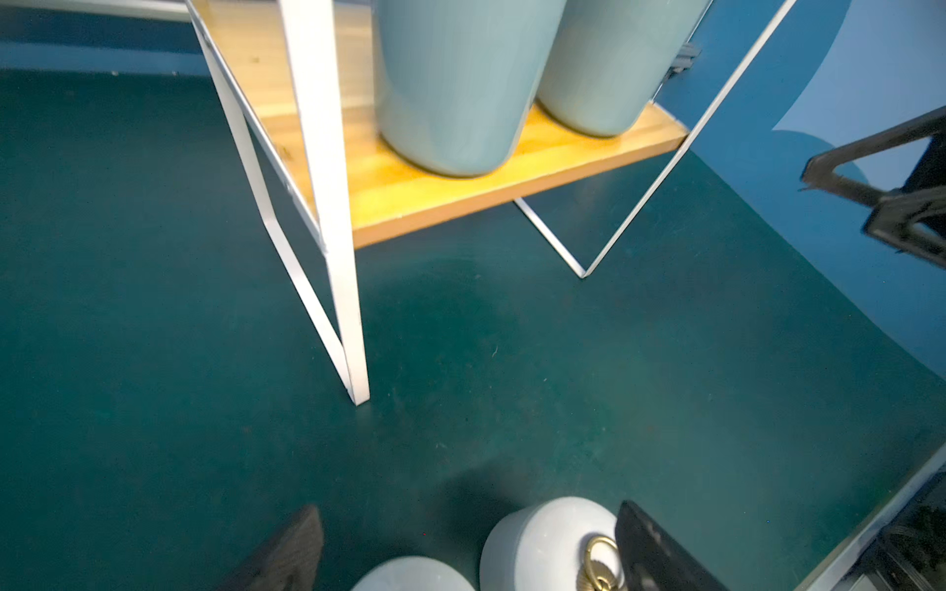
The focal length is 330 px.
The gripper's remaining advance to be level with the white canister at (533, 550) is 3.4 cm.
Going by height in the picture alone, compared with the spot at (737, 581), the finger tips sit higher.
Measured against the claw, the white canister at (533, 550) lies right.
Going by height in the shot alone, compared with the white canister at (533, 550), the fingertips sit higher.
